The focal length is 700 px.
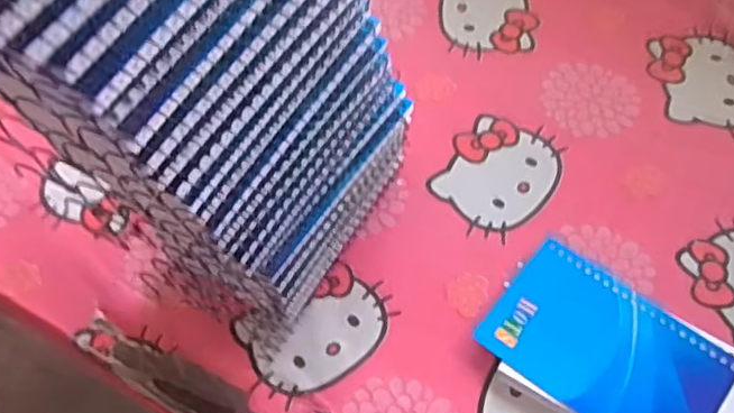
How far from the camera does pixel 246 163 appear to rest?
0.30m

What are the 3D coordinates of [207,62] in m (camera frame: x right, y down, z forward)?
(-0.055, -0.051, 0.251)

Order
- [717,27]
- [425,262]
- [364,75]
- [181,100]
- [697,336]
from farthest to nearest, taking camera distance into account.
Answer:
1. [717,27]
2. [425,262]
3. [697,336]
4. [364,75]
5. [181,100]

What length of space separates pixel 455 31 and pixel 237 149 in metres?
0.28

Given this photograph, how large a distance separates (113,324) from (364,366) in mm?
150

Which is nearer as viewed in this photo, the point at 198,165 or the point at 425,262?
the point at 198,165

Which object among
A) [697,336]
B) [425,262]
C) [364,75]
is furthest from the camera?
[425,262]

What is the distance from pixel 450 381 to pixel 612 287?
11.0 cm

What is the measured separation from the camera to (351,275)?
1.400ft

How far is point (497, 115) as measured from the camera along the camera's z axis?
474mm

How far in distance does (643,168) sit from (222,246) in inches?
11.09

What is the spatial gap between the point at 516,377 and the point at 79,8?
28.5 centimetres

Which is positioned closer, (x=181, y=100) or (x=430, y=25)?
(x=181, y=100)

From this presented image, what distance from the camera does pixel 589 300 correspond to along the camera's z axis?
39.8 centimetres

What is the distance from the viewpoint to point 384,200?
0.45 m

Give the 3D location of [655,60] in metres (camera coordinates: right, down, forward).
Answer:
(0.208, -0.105, 0.482)

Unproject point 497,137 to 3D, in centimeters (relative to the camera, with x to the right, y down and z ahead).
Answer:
(8.9, -4.7, 46.5)

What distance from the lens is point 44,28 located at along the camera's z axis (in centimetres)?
19.9

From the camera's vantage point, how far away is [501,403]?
1.253ft

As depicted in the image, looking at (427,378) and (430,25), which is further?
(430,25)

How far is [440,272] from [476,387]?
74 millimetres

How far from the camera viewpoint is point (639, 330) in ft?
1.26

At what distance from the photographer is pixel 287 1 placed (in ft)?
0.90
